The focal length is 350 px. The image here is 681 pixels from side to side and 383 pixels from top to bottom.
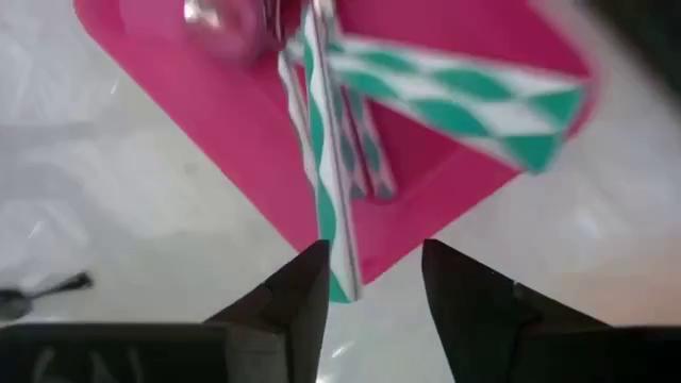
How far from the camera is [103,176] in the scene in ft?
0.911

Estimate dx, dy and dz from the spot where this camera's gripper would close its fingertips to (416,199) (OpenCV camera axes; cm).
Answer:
(3.2, -1.5, 8.8)

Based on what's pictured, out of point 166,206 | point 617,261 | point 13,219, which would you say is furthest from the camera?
point 13,219

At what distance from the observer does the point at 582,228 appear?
17.8 centimetres

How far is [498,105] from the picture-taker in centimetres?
10.6

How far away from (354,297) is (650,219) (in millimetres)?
154

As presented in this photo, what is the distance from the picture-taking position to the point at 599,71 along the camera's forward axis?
15.3 cm

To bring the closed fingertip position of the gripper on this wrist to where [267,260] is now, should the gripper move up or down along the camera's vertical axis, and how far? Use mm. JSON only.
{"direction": "down", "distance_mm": 30}

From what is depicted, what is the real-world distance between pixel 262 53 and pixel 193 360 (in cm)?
18.0

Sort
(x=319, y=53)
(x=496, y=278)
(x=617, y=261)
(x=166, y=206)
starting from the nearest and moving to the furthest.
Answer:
(x=496, y=278) → (x=319, y=53) → (x=617, y=261) → (x=166, y=206)

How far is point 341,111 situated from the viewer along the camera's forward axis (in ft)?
0.552

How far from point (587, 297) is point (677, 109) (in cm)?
10.3

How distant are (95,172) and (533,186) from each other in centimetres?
32.0

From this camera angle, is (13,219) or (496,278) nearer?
(496,278)

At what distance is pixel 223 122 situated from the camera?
8.82 inches

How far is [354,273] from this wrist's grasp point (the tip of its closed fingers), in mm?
25

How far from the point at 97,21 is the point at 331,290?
244mm

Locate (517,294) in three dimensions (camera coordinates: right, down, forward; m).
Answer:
(0.035, 0.020, 0.069)

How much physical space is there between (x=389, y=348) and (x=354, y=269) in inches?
5.63

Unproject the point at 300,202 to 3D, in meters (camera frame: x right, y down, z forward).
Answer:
(-0.027, 0.006, 0.225)

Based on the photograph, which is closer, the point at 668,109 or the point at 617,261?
the point at 668,109

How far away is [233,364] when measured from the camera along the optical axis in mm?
36

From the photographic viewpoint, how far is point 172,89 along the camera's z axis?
0.229 metres

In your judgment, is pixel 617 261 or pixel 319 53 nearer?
pixel 319 53

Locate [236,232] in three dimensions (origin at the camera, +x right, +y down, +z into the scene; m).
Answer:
(-0.078, 0.029, 0.253)

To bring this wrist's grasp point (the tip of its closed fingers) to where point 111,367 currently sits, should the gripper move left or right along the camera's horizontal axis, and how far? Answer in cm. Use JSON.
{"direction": "left", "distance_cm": 3.5}

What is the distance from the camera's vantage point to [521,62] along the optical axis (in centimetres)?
15.8
